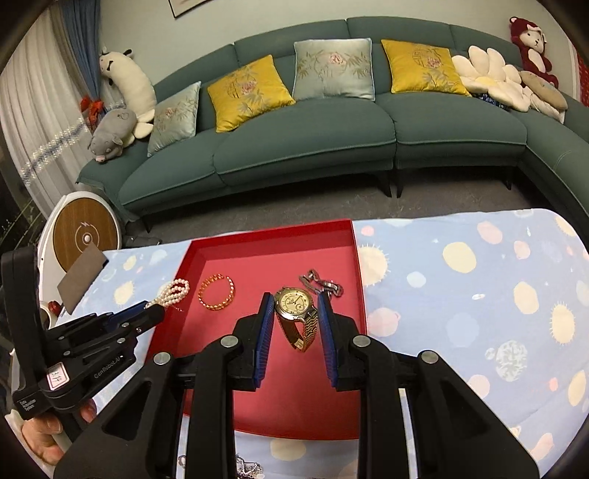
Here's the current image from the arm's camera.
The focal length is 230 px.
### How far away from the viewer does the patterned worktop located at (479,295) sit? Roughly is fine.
20 centimeters

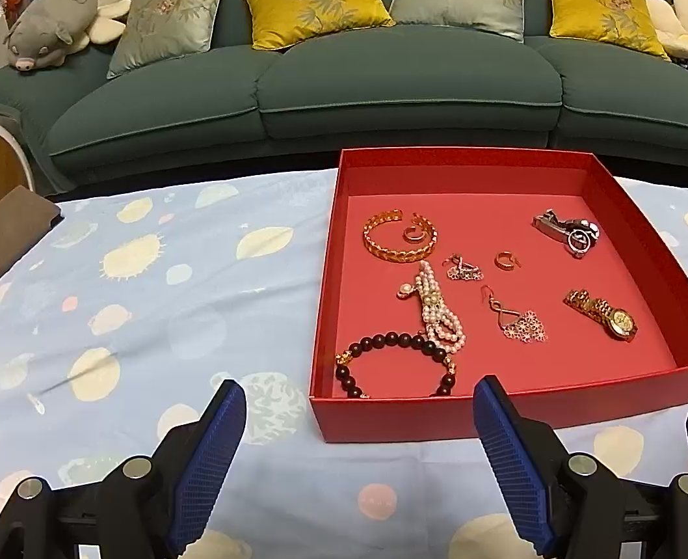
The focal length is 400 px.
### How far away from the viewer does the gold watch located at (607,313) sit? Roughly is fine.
23 centimeters

